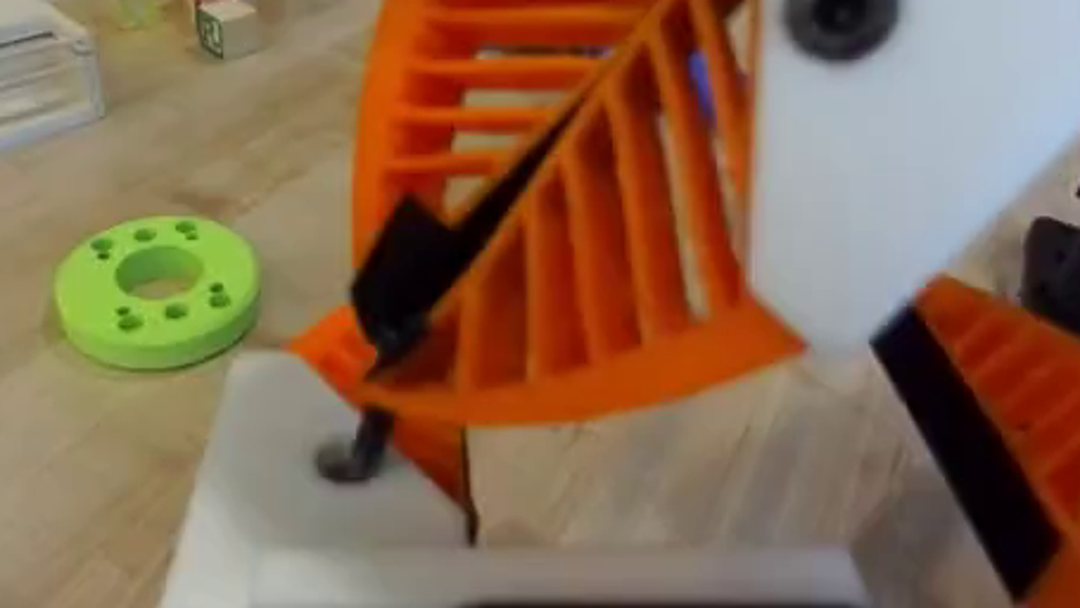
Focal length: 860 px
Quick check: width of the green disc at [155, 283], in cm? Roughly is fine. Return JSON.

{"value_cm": 9}

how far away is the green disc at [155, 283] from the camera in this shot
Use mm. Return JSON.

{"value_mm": 407}

